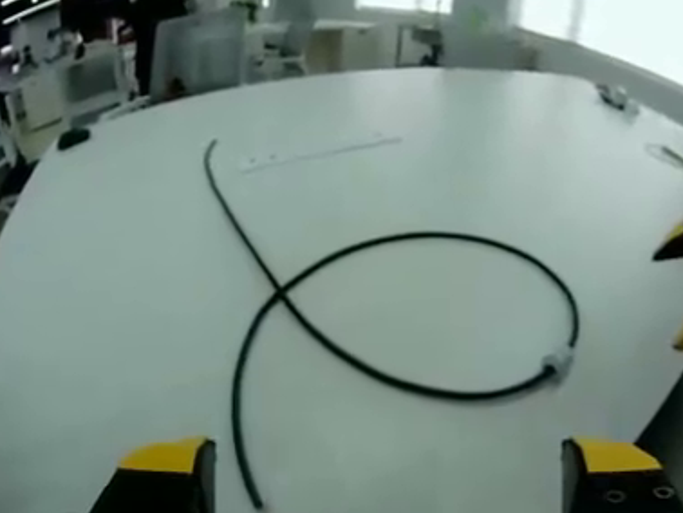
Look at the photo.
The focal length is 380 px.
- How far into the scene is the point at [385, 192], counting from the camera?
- Around 510 mm
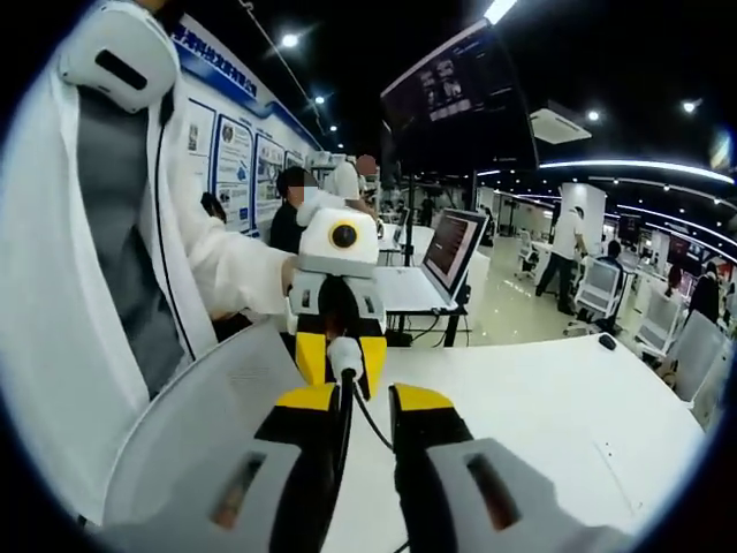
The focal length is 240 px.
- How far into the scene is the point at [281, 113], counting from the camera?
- Around 2756 mm
